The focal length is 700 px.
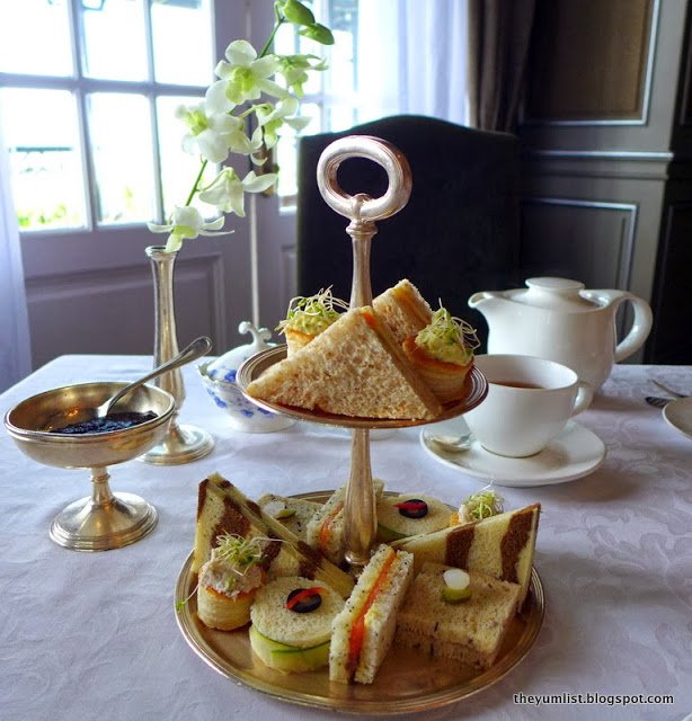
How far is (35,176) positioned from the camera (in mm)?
1751

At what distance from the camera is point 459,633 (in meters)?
0.50

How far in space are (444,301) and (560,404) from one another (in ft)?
2.82

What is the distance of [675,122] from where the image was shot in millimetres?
2066

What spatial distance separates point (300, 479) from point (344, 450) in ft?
0.29

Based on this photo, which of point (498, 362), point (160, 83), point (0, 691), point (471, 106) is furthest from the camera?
point (471, 106)

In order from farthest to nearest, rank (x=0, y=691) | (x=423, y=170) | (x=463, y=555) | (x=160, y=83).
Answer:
1. (x=160, y=83)
2. (x=423, y=170)
3. (x=463, y=555)
4. (x=0, y=691)

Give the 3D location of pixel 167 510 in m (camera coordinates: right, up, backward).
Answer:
(-0.18, -0.16, -0.72)

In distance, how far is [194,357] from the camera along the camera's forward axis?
2.60ft

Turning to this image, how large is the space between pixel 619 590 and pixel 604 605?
0.09ft

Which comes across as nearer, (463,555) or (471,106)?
(463,555)

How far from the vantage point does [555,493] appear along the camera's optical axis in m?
0.76

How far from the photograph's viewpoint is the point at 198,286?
7.04ft

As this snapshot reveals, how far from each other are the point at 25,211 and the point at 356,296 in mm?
1476

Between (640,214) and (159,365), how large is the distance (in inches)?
72.1

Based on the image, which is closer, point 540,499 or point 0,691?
point 0,691

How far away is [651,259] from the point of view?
7.26 feet

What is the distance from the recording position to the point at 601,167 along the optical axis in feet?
7.36

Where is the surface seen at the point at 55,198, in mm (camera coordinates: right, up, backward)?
(-751, 419, -1799)

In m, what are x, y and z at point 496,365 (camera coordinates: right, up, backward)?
(0.18, -0.01, -0.85)

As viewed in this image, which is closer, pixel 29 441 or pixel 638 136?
pixel 29 441

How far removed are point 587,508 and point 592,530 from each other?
43 mm

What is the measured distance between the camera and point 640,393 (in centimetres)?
105
